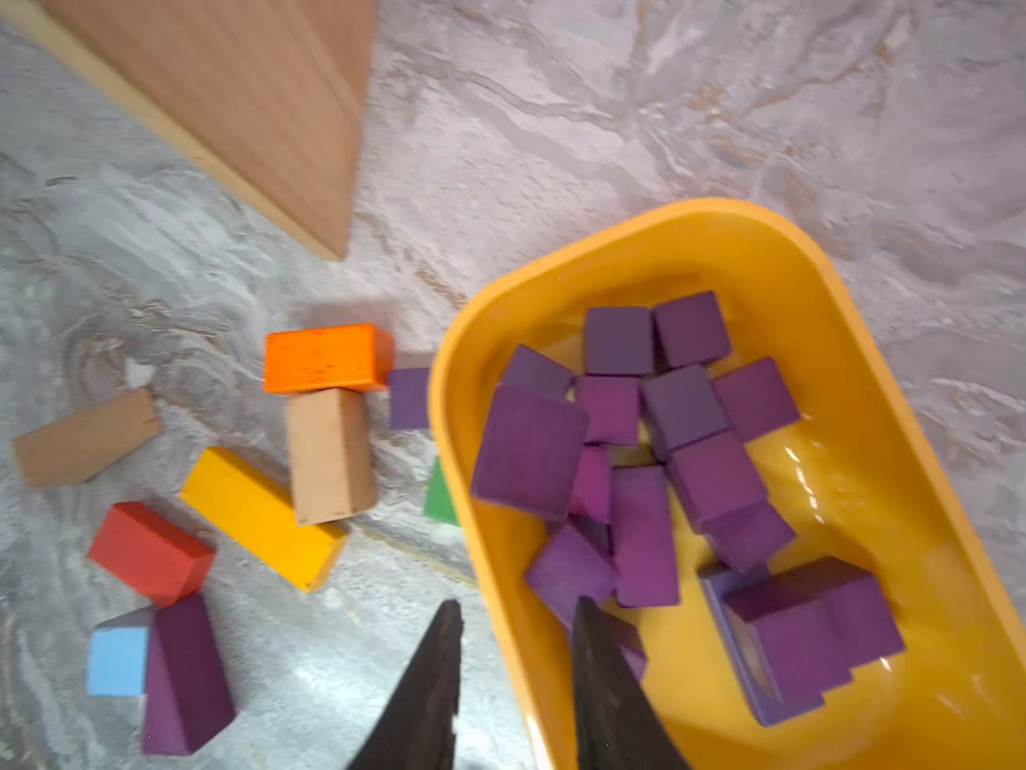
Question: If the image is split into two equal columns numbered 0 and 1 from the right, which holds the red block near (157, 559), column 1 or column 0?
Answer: Column 1.

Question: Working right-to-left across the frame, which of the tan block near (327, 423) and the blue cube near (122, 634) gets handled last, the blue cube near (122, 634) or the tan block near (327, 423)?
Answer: The blue cube.

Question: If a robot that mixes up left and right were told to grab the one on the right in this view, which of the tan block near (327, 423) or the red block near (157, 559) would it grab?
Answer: The red block.

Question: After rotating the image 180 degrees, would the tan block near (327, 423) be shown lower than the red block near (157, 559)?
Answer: Yes.

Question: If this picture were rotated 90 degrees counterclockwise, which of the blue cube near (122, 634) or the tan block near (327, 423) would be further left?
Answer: The tan block.

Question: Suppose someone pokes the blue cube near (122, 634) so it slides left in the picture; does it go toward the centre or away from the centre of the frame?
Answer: Away from the centre.

